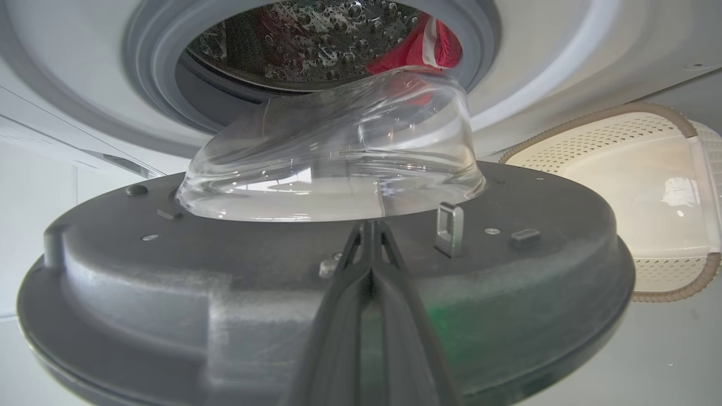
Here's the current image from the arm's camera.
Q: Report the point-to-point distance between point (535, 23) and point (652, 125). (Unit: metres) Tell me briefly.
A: About 0.21m apart.
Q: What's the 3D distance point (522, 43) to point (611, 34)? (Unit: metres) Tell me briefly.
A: Roughly 0.06m in a straight line.
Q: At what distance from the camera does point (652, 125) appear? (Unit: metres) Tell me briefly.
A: 0.29m or so.
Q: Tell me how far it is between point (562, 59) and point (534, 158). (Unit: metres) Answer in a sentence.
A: It comes to 0.21m.
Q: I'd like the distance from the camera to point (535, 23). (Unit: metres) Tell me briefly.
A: 0.20m from the camera.
